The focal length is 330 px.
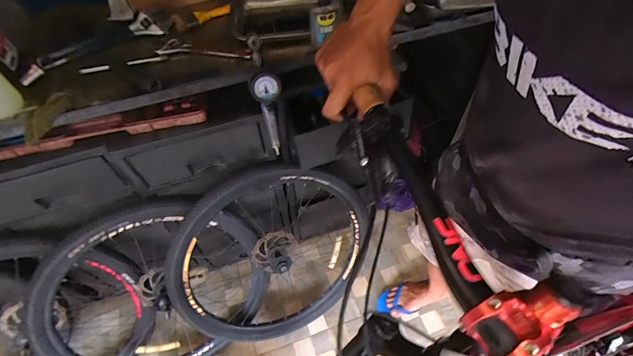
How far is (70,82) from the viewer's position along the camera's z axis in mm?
712

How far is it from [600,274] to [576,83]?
38.2cm

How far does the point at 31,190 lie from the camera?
777mm

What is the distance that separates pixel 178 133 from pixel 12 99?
1.021 ft

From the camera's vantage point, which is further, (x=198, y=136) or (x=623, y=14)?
(x=198, y=136)

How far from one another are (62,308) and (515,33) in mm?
1292

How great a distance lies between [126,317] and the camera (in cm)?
114.5

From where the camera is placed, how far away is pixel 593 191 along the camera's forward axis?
264mm

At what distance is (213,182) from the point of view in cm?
92.3

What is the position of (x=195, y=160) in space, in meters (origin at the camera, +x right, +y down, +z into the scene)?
(-0.304, -0.044, 0.839)

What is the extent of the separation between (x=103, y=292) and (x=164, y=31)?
94.1cm

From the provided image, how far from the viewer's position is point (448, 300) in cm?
122.7

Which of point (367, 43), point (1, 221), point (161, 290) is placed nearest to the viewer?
point (367, 43)

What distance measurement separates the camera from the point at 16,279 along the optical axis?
0.927m

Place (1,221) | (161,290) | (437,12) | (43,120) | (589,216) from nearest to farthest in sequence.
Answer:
(589,216)
(43,120)
(437,12)
(1,221)
(161,290)

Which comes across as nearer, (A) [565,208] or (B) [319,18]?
(A) [565,208]

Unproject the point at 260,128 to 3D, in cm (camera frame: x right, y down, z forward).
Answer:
(-13.6, -12.1, 81.1)

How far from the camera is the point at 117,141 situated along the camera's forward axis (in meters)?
0.748

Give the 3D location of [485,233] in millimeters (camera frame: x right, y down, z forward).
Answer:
(274, 90, 541)

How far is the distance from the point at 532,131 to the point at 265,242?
89.3cm

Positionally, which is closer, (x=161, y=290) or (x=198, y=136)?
(x=198, y=136)

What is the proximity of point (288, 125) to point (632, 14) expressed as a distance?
825 mm

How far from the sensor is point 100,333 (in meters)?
1.097
